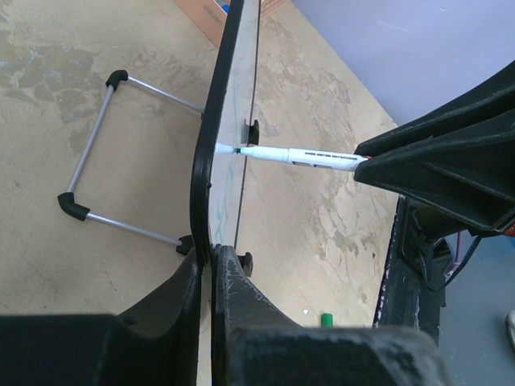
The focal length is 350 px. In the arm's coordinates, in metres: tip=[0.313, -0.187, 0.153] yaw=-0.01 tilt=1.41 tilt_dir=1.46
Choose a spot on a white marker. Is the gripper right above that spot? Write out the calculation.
White marker: pixel (316, 158)
Where the gripper would land: (116, 316)
Gap right in the picture ~ 0.061 m
Gap up in the picture ~ 0.070 m
Picture right, in the arm's axes = (cos(yaw), sin(yaw)) = (cos(-0.01), sin(-0.01)) = (1.000, -0.010)
Picture up, in the arm's axes = (-sin(yaw), cos(yaw)) = (0.010, 1.000)
Move = gap right * picture right + gap up * picture up = 0.061 * (1.000, -0.010) + 0.070 * (0.010, 1.000) = (0.062, 0.069) m
Goal = tip + move = (0.313, -0.187) + (0.062, 0.069) = (0.375, -0.118) m
Length of the move = sqrt(0.062**2 + 0.069**2) = 0.093 m
Lined up (within 0.02 m)? 0.093 >= 0.02, so no
